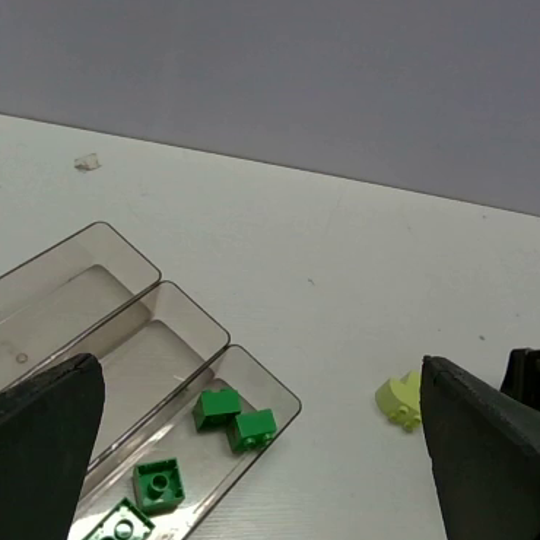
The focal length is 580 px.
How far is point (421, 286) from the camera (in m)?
0.657
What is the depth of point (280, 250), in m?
0.619
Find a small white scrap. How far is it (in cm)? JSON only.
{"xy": [83, 164], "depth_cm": 60.0}
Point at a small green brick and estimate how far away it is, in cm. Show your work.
Location: (253, 429)
Edge pixels: (229, 435), (276, 426)
Size in pixels = sqrt((276 - 229)^2 + (435 - 426)^2) = 48 px
Actual size: about 3.9 cm
Depth = focal length * actual size / size in pixels = 580 * 3.9 / 48 = 47.1 cm
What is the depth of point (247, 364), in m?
0.470
